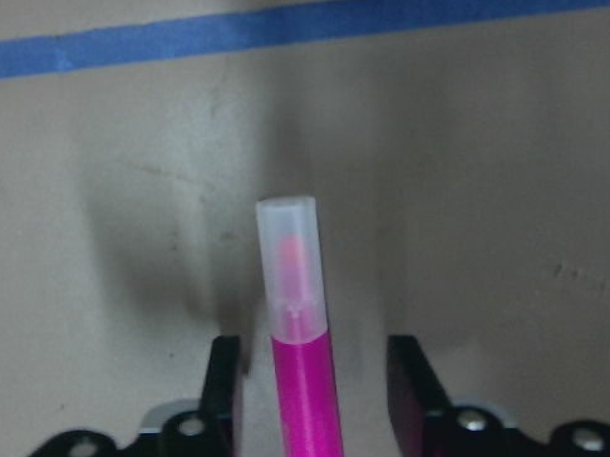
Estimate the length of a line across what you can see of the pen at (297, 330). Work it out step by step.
Real size ~ 1.4 cm
Edge pixels: (272, 333), (327, 327)
Apparent size = sqrt((327 - 272)**2 + (333 - 327)**2) = 55 px
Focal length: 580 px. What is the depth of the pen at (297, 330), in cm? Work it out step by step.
Depth = focal length * real size / apparent size = 580 * 1.4 / 55 = 14.8 cm
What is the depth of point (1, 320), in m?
0.16
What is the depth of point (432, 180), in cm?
15.0
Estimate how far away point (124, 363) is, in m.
0.16
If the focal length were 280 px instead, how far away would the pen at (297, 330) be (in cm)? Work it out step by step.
Depth = focal length * real size / apparent size = 280 * 1.4 / 55 = 7.1 cm
